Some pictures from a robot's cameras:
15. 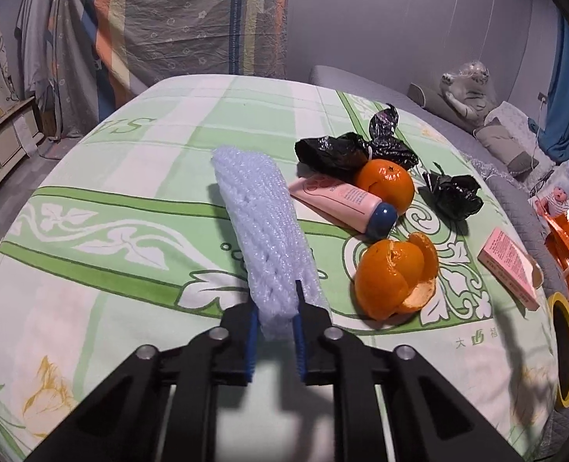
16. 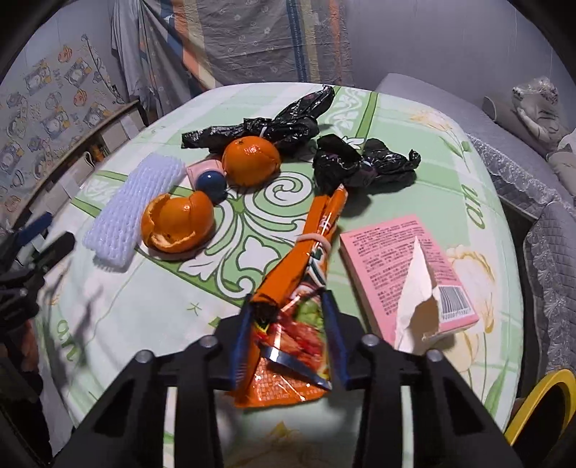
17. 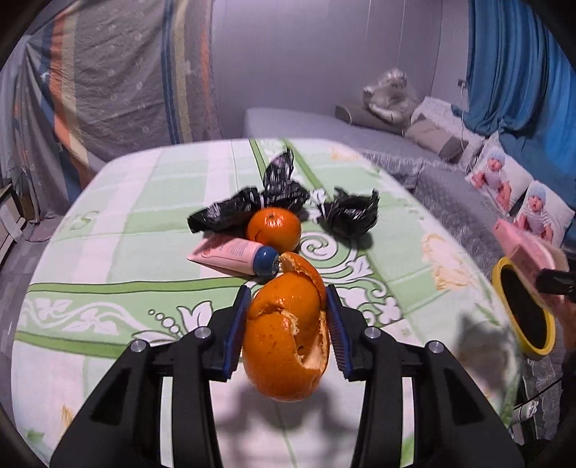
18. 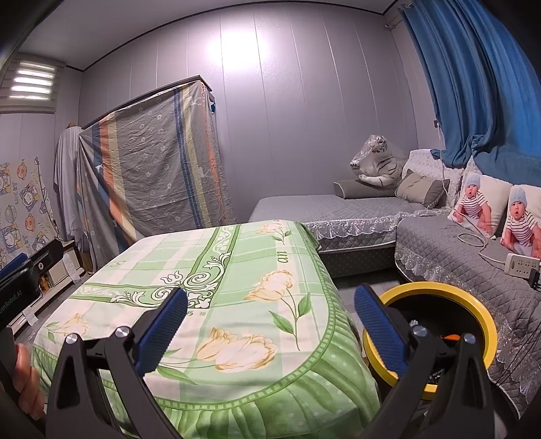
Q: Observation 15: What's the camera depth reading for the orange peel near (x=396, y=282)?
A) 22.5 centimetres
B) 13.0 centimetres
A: B) 13.0 centimetres
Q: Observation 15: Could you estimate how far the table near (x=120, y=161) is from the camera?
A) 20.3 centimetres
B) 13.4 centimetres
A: A) 20.3 centimetres
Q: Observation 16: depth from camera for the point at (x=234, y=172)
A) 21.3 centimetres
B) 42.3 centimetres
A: A) 21.3 centimetres
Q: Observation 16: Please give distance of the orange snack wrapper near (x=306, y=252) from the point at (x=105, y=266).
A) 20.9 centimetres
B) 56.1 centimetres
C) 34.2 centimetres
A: A) 20.9 centimetres
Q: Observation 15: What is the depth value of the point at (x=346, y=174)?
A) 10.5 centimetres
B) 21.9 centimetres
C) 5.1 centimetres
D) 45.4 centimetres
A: B) 21.9 centimetres
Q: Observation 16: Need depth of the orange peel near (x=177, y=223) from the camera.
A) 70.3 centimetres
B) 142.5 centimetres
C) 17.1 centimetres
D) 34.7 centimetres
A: C) 17.1 centimetres
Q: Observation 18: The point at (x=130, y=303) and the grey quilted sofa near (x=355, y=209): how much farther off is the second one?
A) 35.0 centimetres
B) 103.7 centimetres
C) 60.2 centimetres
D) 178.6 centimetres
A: B) 103.7 centimetres
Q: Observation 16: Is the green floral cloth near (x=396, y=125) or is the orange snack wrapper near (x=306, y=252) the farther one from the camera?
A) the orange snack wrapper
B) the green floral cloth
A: B) the green floral cloth
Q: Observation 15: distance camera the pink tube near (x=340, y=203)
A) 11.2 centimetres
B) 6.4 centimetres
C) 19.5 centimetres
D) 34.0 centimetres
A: C) 19.5 centimetres
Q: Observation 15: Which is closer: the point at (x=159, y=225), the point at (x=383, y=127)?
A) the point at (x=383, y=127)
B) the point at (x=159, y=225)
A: B) the point at (x=159, y=225)
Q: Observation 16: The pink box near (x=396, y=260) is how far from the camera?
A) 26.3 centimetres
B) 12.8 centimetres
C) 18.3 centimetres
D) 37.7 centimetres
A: B) 12.8 centimetres
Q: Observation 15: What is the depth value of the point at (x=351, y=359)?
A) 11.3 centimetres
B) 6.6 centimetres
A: B) 6.6 centimetres
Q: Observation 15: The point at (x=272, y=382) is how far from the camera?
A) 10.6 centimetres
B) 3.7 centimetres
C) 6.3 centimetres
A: A) 10.6 centimetres
